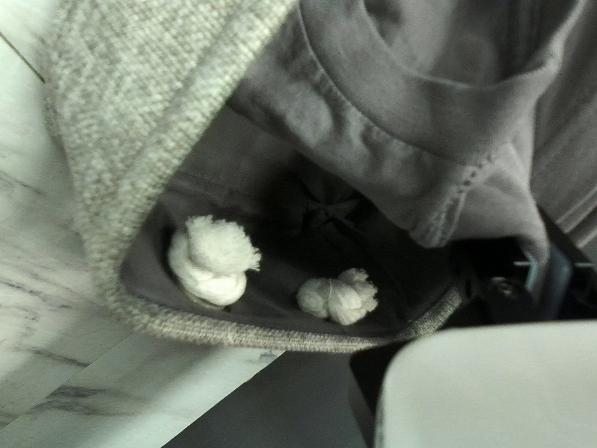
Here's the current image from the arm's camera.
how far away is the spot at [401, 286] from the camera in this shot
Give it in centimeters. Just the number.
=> 25.3
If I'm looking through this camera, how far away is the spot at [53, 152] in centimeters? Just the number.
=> 20.3
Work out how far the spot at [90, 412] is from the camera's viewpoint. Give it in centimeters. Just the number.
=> 32.6
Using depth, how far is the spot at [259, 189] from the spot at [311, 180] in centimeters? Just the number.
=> 3.8
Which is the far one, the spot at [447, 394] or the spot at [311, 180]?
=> spot at [311, 180]
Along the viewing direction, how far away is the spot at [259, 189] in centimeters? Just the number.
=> 26.9
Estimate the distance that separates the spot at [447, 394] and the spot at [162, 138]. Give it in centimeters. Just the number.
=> 7.8
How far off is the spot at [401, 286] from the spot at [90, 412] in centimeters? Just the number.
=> 24.5
